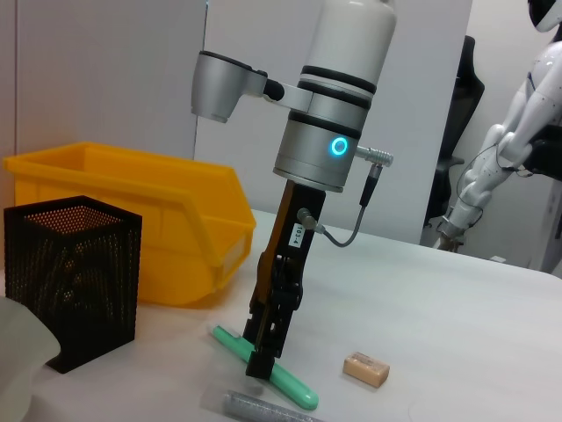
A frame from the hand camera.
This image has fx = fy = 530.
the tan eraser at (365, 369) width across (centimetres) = 2.1
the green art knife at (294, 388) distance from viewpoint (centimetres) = 40.2
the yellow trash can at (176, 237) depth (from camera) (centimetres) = 48.9
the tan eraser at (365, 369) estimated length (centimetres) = 3.6
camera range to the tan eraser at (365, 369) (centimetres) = 43.4
